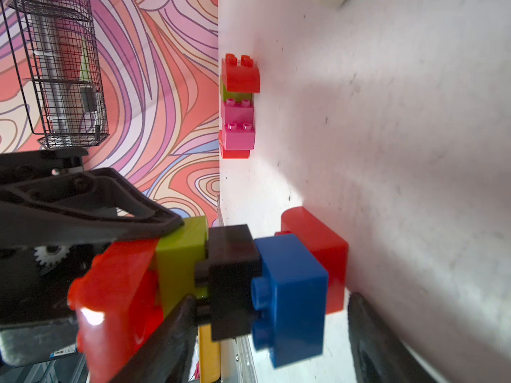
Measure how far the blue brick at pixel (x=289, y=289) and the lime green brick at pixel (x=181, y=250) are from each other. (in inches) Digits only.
1.9
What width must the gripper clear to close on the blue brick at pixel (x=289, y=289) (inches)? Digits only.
1.0
